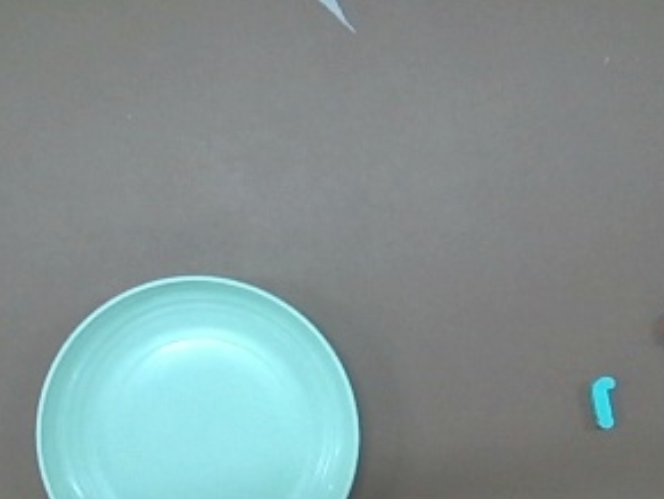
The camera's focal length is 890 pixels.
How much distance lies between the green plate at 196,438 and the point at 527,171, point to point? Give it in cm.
26.9 cm

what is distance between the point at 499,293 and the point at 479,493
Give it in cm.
12.9 cm

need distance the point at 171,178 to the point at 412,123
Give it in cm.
15.6 cm

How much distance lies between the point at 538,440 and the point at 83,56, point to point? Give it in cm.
37.7 cm

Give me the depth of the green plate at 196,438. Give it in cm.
55.1 cm

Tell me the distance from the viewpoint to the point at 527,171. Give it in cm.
57.6 cm

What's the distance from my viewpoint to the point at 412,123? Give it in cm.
57.7 cm

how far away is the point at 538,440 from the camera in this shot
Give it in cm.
56.4 cm

